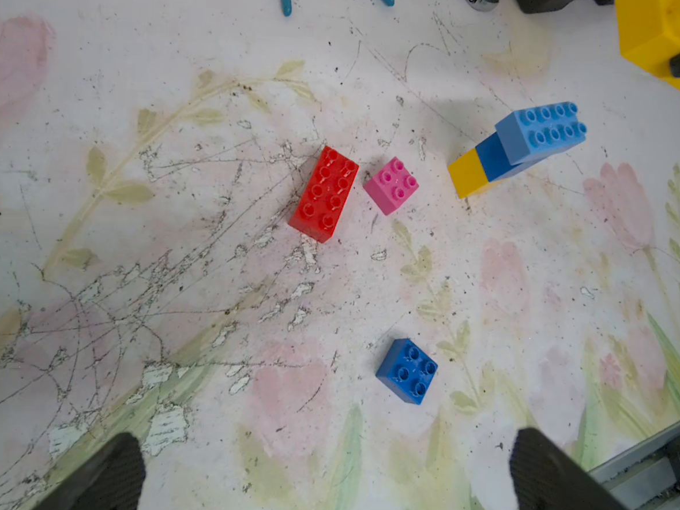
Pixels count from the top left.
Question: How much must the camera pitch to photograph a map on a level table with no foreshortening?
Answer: 26 degrees.

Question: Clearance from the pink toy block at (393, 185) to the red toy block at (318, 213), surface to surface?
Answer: 1.6 cm.

